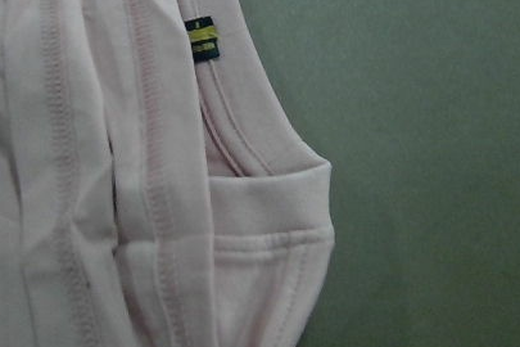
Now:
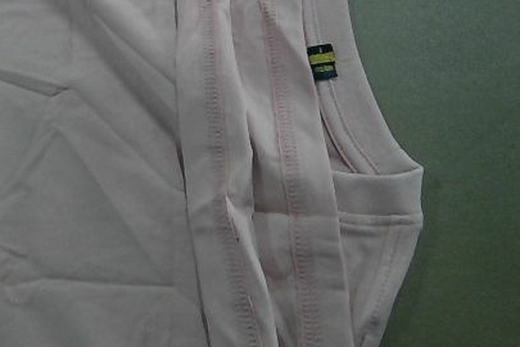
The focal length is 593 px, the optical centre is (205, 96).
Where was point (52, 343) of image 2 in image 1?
out of view
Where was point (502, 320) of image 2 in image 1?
out of view
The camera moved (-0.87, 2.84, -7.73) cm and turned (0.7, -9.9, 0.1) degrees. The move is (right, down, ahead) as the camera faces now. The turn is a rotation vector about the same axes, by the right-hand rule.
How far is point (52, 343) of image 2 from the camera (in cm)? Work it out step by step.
In image 1: out of view, so can't triangulate
Depth by eye: about 24.7 cm
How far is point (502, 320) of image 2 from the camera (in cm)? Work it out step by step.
In image 1: out of view, so can't triangulate
Depth by eye: about 22.5 cm
